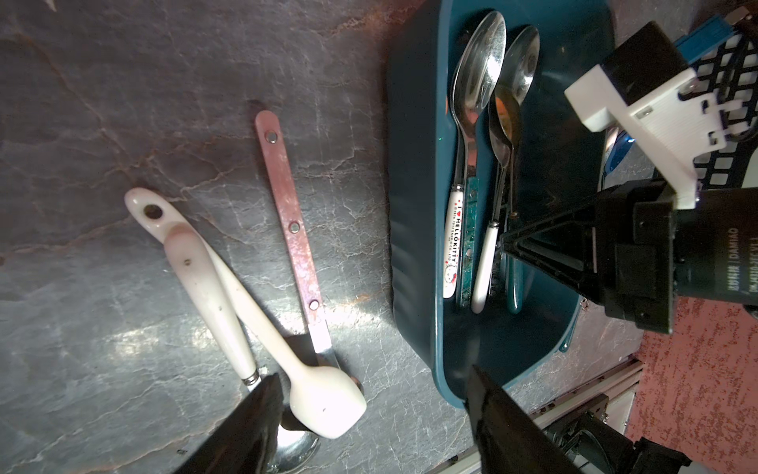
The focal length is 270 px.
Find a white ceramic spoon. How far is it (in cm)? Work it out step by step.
Position in the image: (327, 402)
Edge pixels: (127, 208), (352, 425)
Size in pixels = √((352 - 127)² + (425 - 208)²) = 313 px
Real size ≈ 17.1 cm
Depth = focal length · real size / size in pixels = 270 · 17.1 / 313 = 14.8 cm
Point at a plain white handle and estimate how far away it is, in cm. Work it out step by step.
Position in the image: (490, 236)
Edge pixels: (476, 313), (493, 226)
Size in pixels = √((493 - 476)² + (313 - 226)²) = 89 px
Real size ≈ 7.6 cm
Depth = focal length · real size / size in pixels = 270 · 7.6 / 89 = 23.1 cm
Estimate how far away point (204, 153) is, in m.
0.13
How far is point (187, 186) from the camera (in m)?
0.13
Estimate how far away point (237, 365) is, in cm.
14.3
